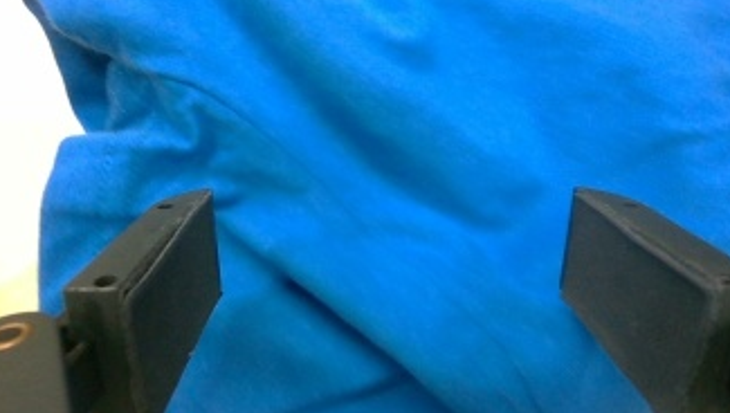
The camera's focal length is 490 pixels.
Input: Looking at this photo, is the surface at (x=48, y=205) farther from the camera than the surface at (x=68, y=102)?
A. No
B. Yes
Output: A. No
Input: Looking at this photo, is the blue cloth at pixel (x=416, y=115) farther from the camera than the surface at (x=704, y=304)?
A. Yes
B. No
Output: A. Yes
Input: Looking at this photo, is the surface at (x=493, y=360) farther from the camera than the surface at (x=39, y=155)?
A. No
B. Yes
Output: A. No
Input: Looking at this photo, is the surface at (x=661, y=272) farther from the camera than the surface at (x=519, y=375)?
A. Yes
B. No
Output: B. No
